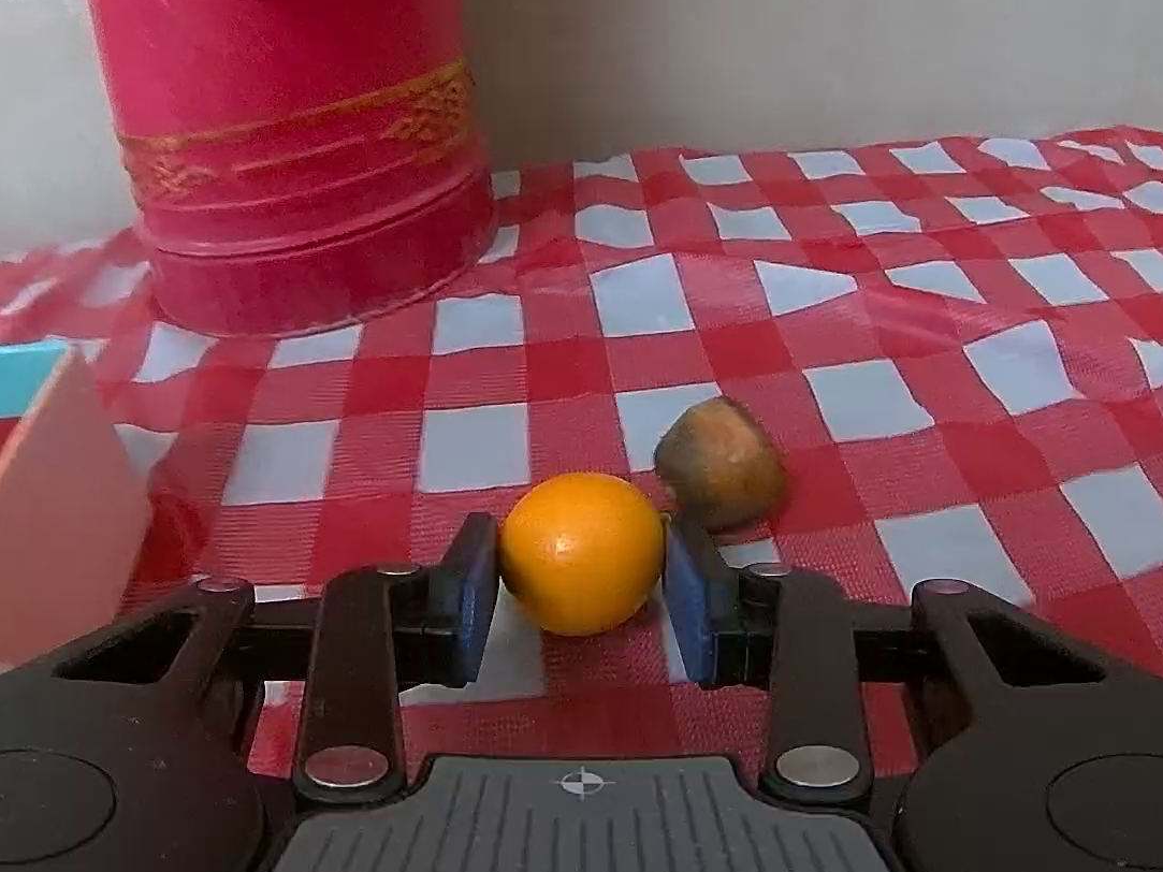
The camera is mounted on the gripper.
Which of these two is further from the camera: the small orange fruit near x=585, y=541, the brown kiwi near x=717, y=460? The brown kiwi.
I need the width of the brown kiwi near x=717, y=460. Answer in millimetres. 25 mm.
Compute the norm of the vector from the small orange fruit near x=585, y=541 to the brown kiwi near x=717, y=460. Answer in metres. 0.046 m.
